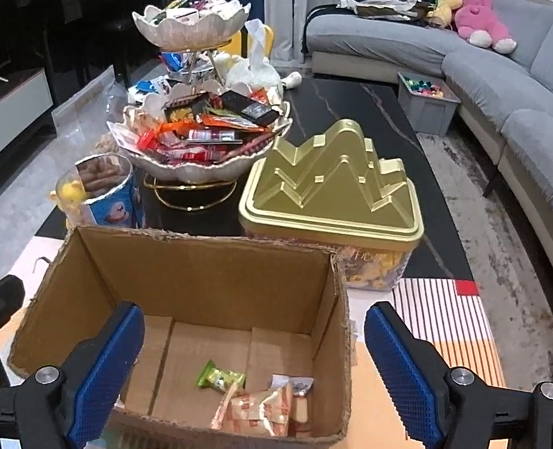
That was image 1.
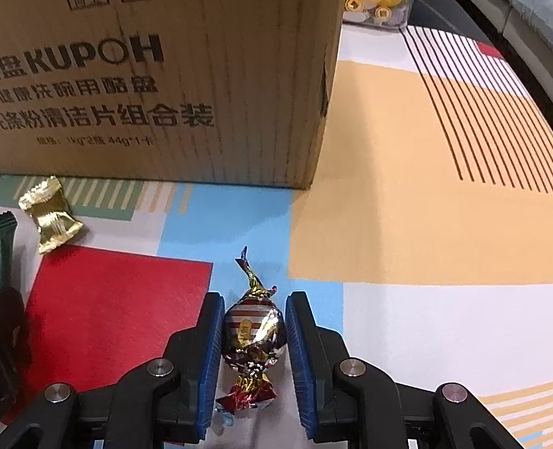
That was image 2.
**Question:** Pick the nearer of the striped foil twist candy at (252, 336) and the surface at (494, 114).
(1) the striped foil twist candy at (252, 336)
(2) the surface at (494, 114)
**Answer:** 1

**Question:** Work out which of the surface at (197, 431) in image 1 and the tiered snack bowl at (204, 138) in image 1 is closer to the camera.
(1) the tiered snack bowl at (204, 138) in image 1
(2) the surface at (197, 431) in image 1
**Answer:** 2

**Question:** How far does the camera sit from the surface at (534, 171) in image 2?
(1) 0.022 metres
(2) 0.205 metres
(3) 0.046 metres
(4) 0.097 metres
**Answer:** 2

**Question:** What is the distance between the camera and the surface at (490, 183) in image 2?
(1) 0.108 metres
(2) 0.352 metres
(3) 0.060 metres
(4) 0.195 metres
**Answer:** 4

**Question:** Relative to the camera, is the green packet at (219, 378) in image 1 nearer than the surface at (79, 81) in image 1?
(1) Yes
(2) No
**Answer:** 1

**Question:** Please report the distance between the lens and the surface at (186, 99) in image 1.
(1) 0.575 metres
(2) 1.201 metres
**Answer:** 1

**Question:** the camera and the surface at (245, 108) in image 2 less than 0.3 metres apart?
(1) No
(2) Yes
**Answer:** 2

